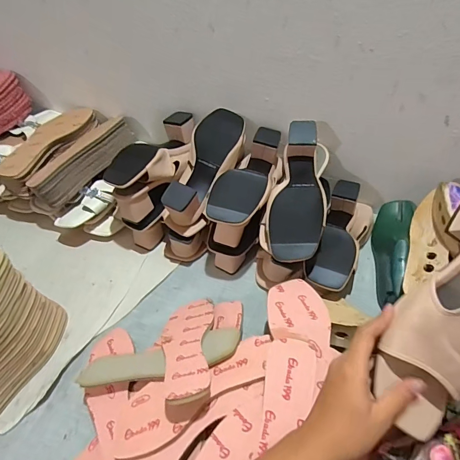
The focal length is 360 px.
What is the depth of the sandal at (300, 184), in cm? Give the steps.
Edge pixels: (315, 122), (276, 261)
Real span ≈ 24.8 cm
Span in the image = √((315 - 276)² + (261 - 122)²) = 144 px
Depth = focal length · real span / span in the image = 360 · 24.8 / 144 = 62.0 cm
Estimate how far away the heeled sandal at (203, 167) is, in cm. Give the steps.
Edge pixels: (232, 111), (177, 224)
Real span ≈ 22.8 cm
Span in the image = √((232 - 177)² + (224 - 111)²) = 126 px
Depth = focal length · real span / span in the image = 360 · 22.8 / 126 = 65.1 cm
